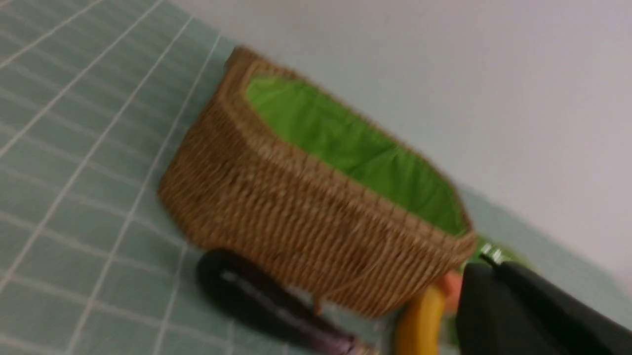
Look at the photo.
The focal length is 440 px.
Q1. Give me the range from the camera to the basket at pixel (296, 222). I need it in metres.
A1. Estimated at 0.343 metres.

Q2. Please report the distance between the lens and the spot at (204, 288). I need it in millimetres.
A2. Estimated at 327 millimetres.

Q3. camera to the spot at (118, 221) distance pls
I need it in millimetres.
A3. Around 348 millimetres.

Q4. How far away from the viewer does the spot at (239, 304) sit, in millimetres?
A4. The spot at (239, 304) sits about 323 millimetres away.

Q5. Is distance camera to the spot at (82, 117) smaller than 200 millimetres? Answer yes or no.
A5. no

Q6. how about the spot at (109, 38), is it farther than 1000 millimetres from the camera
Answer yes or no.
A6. no

